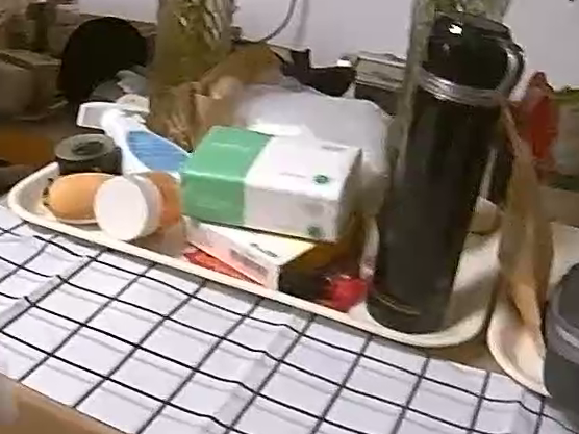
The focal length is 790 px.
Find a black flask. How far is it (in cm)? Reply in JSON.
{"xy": [474, 61], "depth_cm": 48.0}
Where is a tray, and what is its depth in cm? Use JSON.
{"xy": [468, 329], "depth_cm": 59.2}
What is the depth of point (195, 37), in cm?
73.7
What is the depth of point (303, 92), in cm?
78.0
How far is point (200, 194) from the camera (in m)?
0.627
